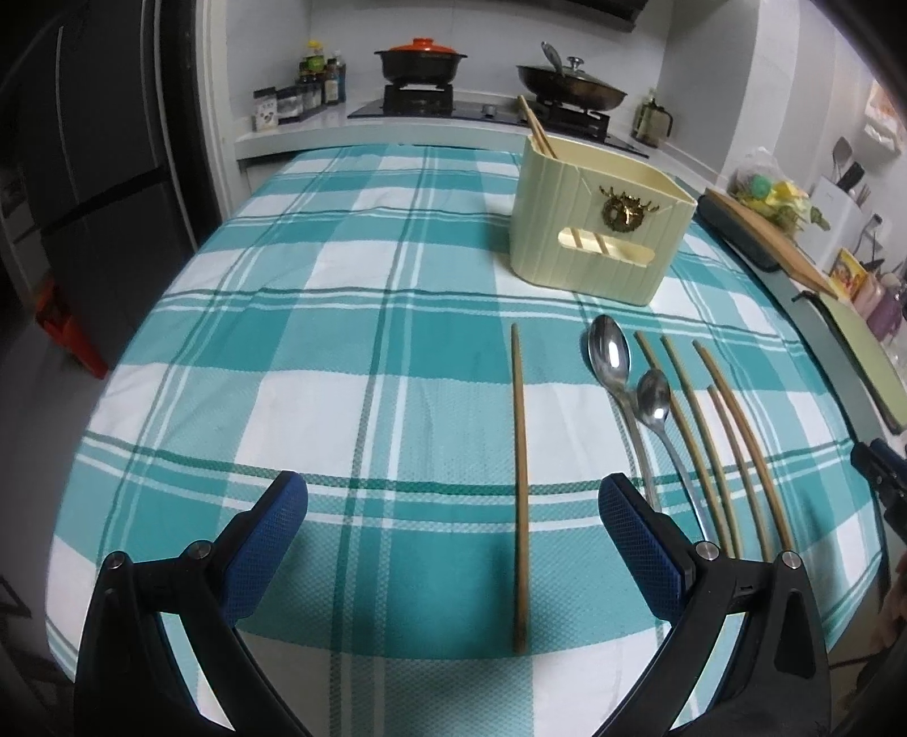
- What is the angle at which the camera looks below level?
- ~50 degrees
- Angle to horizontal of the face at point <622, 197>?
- ~84 degrees
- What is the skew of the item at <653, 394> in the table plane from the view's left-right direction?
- ~78 degrees
